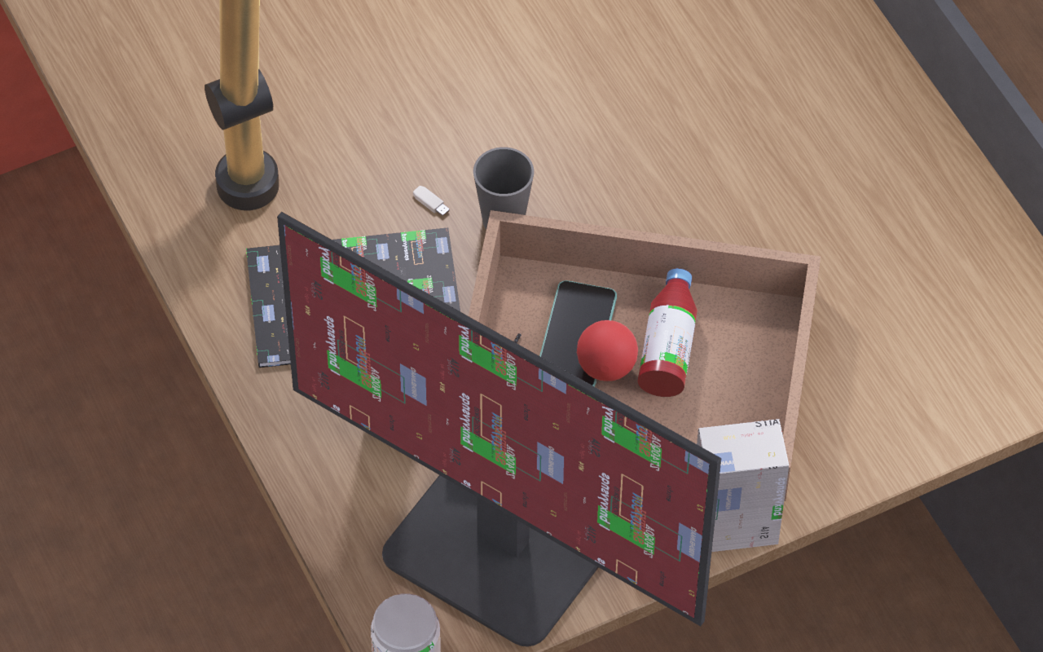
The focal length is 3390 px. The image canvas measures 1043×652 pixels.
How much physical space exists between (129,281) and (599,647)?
0.936m

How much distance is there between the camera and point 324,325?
146.62 inches

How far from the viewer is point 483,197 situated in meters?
4.083

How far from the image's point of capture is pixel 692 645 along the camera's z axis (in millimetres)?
4760

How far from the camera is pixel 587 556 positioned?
3.755 metres

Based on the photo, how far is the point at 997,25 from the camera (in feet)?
17.678

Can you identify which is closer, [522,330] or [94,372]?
[522,330]

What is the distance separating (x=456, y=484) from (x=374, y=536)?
0.491 ft

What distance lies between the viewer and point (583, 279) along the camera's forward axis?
4112 millimetres

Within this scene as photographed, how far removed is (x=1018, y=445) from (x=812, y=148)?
0.483m

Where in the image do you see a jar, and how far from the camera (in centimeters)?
[405,626], 371.2 centimeters

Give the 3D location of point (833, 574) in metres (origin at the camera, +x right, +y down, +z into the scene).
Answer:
(0.445, 0.354, 4.825)

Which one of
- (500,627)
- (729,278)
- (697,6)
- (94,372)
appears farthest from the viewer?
(94,372)

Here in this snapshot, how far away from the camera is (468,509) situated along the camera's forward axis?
3.921 meters

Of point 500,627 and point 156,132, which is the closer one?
point 500,627

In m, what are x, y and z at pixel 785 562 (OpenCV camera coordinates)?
(0.376, 0.338, 4.836)

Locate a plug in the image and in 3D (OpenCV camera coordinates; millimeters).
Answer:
(430,200), at (-112, -154, 4168)

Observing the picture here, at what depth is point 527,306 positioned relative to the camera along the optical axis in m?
4.090

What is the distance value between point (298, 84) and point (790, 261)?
2.256 ft
